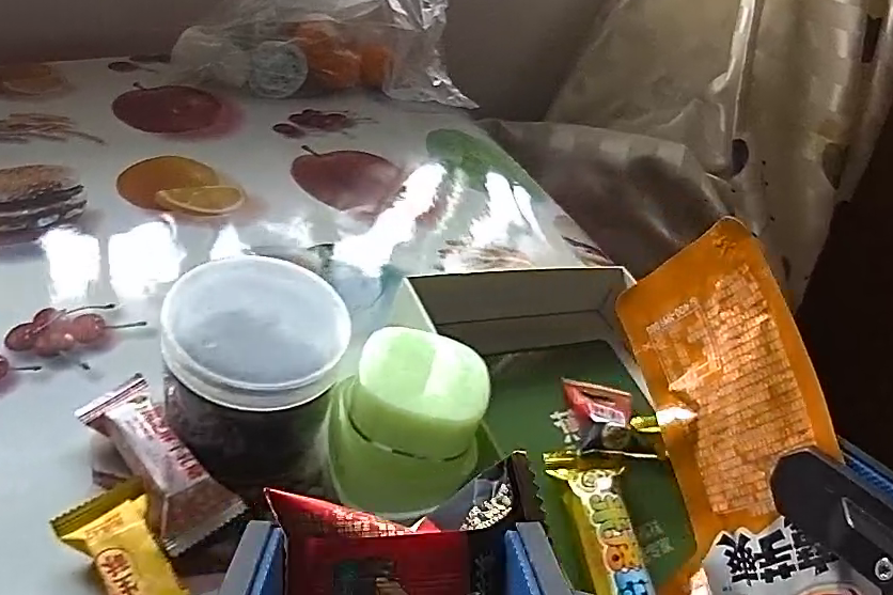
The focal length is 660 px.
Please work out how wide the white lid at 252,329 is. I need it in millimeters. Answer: I'd put it at 68 mm.
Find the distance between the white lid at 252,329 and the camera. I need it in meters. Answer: Depth: 0.230 m.
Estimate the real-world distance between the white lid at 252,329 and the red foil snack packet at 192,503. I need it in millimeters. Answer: Roughly 67 mm.
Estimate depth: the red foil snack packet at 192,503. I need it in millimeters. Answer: Close to 228 mm.
